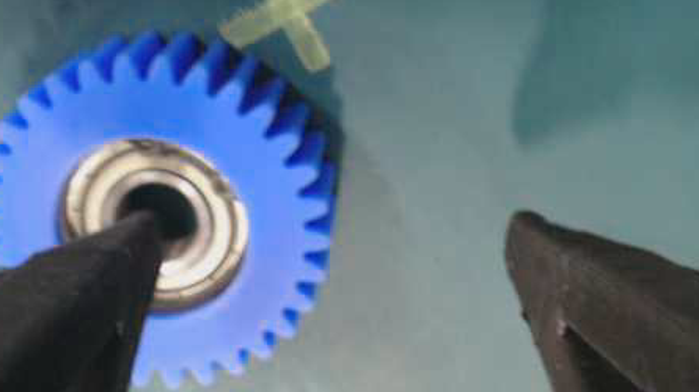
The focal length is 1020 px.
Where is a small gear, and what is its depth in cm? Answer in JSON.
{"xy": [250, 132], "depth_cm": 16.8}
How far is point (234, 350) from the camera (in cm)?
18.3
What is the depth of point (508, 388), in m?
0.202
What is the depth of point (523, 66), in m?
0.178
